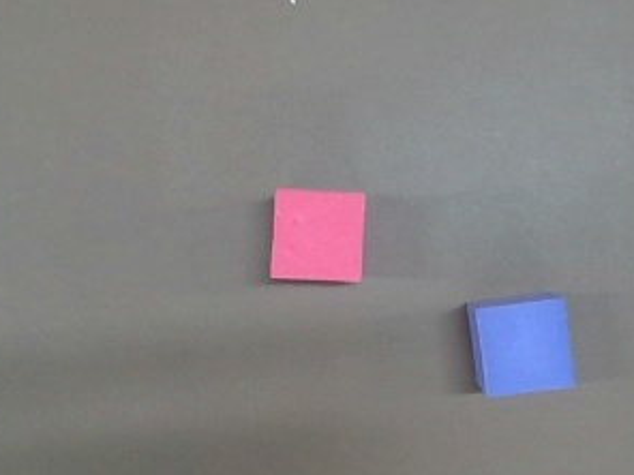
**To get the purple cube @ (519, 347) over to the loose red cube @ (318, 238), would it have to go right or left in the image?**
left

**Is the width of the purple cube @ (519, 347) shorter than 8 cm?**
yes

**On screen, must the purple cube @ (519, 347) move down or up to reach the loose red cube @ (318, 238)?**
up

